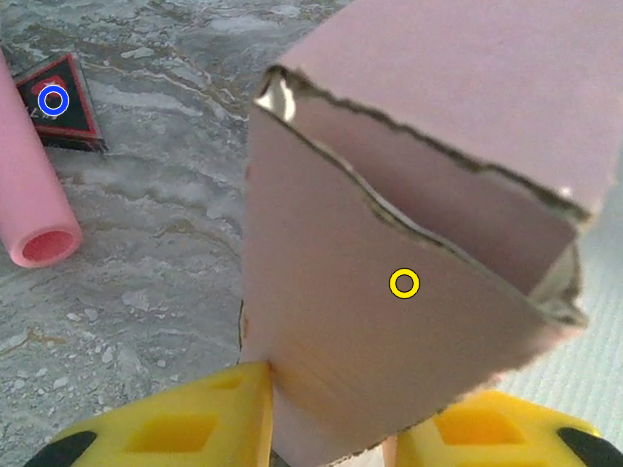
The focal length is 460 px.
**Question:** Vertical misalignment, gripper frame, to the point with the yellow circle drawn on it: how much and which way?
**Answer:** 44 millimetres up

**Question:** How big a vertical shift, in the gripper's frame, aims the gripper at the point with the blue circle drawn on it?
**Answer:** 28 millimetres up

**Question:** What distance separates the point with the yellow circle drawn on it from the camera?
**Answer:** approximately 48 millimetres

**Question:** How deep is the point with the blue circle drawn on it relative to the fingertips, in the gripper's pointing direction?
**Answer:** approximately 139 millimetres

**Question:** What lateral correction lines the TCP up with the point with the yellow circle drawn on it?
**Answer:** 8 millimetres right

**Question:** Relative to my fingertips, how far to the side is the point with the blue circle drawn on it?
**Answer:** 122 millimetres left

